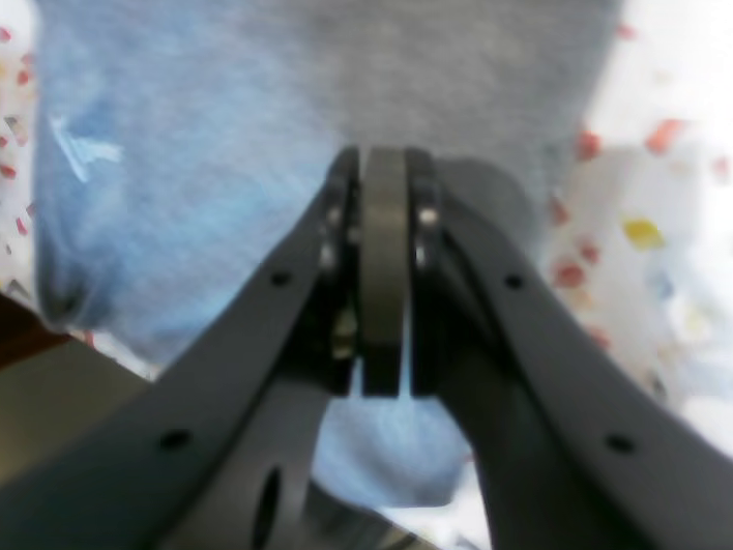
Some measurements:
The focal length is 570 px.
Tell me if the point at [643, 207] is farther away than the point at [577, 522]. yes
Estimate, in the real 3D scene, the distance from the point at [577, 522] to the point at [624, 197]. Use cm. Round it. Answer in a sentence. Between the point at [577, 522] and the point at [624, 197], the distance is 14 centimetres.
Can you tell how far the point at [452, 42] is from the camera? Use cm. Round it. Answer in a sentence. Judging by eye, the point at [452, 42] is 18 centimetres from the camera.
